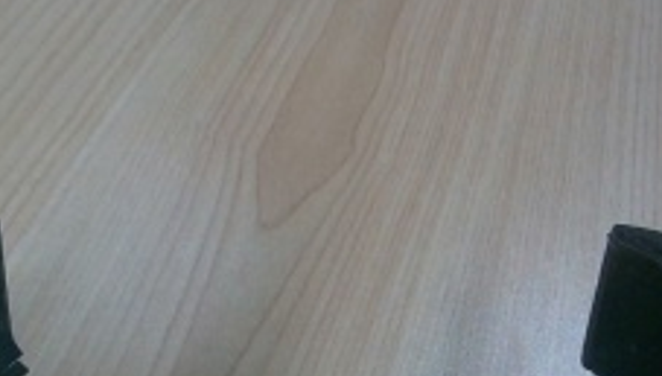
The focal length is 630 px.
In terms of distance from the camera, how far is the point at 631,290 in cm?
8.7

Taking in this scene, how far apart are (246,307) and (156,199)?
0.122 feet

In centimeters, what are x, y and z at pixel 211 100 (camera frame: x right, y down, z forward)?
(-3.3, -2.4, 17.2)

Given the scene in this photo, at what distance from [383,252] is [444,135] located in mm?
41

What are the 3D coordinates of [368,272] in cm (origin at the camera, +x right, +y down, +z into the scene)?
(0.8, 1.9, 14.2)

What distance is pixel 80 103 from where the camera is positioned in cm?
16.8

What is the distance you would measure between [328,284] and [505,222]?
0.045 meters

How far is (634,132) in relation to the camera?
0.176 metres

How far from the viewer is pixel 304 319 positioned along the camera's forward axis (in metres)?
0.133

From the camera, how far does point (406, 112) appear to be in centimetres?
17.4

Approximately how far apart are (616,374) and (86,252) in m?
0.107

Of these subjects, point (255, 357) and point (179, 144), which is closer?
point (255, 357)

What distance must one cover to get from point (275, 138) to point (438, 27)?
2.60 inches

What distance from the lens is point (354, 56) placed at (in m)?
0.187

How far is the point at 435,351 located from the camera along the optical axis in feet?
0.431

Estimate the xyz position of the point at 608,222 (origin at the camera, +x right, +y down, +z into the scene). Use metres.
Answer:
(0.063, 0.008, 0.156)

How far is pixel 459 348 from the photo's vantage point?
0.132 meters

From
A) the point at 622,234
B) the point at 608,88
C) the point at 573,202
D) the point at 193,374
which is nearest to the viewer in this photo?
the point at 622,234

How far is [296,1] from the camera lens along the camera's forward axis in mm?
202

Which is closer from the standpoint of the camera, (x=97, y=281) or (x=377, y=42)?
(x=97, y=281)

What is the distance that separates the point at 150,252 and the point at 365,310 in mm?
50

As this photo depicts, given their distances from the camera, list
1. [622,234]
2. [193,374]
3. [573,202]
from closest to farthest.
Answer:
[622,234] < [193,374] < [573,202]

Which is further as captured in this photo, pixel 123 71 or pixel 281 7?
pixel 281 7
